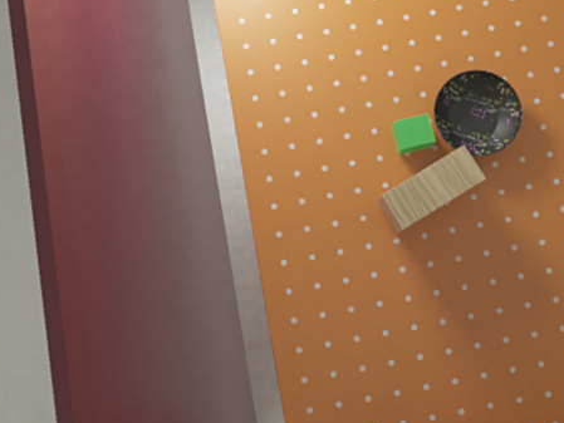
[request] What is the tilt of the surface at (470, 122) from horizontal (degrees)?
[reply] 0 deg.
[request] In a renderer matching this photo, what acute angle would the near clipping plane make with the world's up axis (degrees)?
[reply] 83 deg.
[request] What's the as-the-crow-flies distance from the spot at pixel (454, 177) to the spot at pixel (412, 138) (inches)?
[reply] 5 inches.
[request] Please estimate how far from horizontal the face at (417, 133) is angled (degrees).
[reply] 0 deg.
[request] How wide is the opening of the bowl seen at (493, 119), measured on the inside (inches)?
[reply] 7 inches.
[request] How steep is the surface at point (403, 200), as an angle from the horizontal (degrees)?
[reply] 0 deg.
